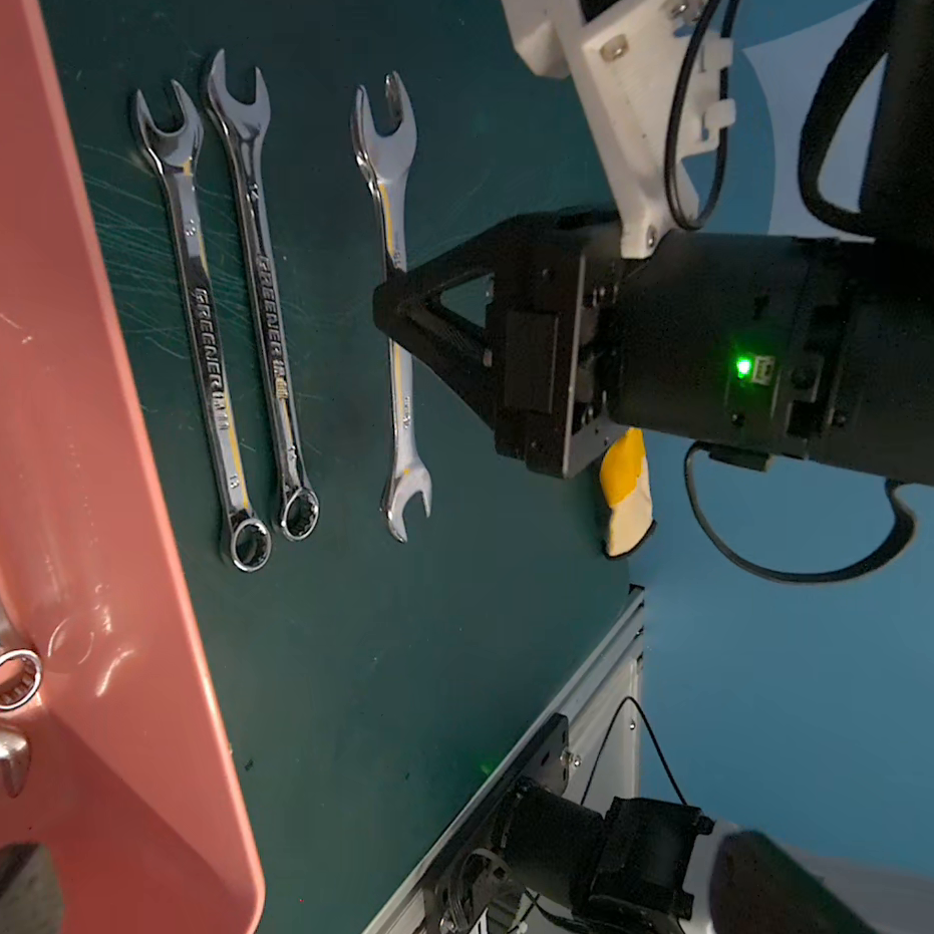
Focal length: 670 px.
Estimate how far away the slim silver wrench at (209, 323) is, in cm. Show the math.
Real size ≈ 15.7 cm
Opposite edges: (168, 132), (262, 566)
Size in pixels = √((262 - 168)² + (566 - 132)²) = 444 px
Distance from the camera = focal length · real size / size in pixels = 670 · 15.7 / 444 = 23.7 cm
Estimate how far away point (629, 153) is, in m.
0.185
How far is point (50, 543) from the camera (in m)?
0.181
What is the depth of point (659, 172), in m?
0.187
